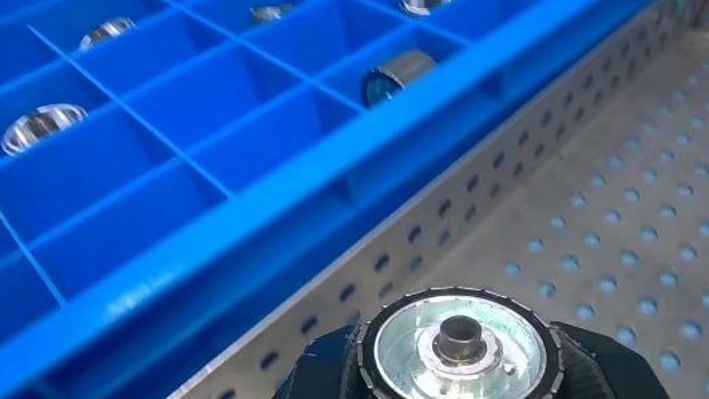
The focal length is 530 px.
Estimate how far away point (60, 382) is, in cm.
13.3
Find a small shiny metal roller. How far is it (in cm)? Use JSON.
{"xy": [46, 119], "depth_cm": 23.3}
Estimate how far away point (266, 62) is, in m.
0.231
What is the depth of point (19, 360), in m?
0.123
